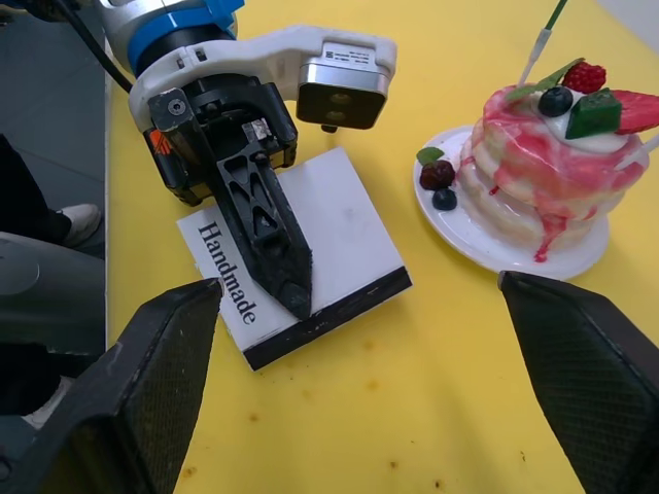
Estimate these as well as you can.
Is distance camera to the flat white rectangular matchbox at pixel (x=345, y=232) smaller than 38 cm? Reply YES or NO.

YES

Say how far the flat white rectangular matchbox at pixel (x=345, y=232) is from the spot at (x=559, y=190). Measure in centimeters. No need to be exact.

10

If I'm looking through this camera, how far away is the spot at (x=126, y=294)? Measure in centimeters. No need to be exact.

19

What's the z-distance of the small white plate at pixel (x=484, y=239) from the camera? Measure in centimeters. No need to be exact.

22

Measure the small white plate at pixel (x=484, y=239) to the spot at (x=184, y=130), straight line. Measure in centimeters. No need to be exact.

16

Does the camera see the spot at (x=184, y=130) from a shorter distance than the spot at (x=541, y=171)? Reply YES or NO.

YES

